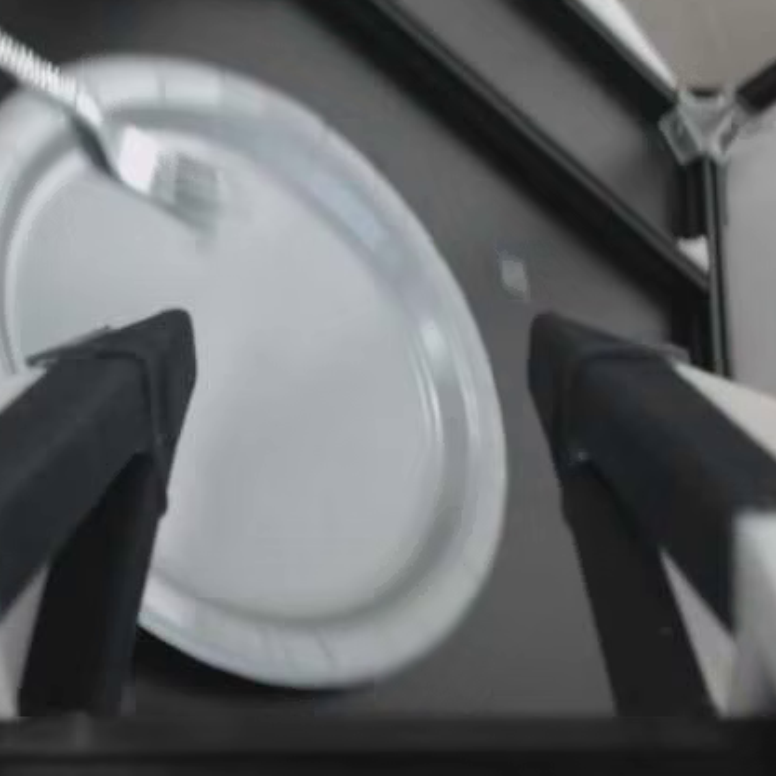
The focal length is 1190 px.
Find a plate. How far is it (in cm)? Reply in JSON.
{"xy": [326, 542], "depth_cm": 45.2}
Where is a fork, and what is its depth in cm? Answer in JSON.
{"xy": [177, 181], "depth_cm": 48.7}
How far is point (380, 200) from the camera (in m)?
0.555
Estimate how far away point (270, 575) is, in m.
0.426
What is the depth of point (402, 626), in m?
0.443
